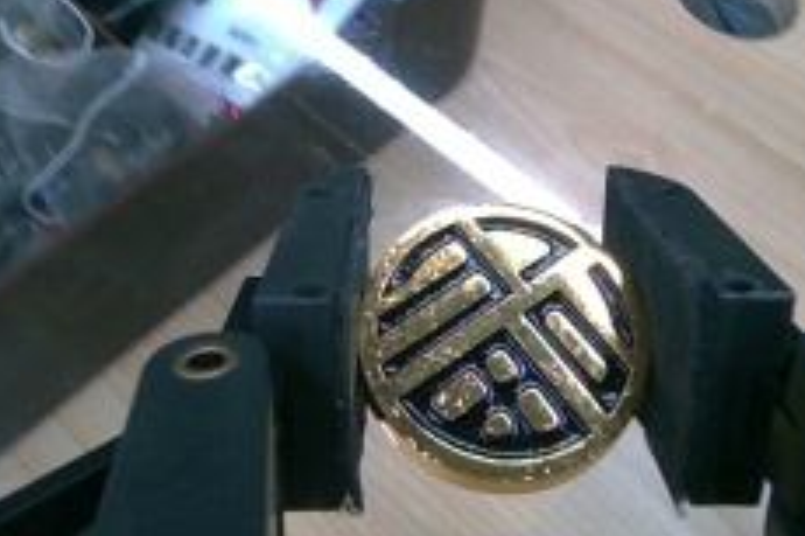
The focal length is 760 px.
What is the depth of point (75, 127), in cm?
18.5
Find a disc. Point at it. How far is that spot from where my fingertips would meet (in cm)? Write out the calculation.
Where the fingertips would meet: at (482, 219), depth ≈ 11.2 cm
Disc: at (502, 345), depth ≈ 8.4 cm
Forward = object depth − fingertip depth = 8.4 − 11.2 = -2.8 cm
Right of the fingertips ≈ 0.0 cm
Down from the fingertips ≈ 1.2 cm
Straight-line distance = √(forward² + right² + down²) = √((-2.8)² + 0.0² + 1.2²) = 3.0 cm
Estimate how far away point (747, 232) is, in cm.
24.4
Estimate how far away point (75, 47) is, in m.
0.20
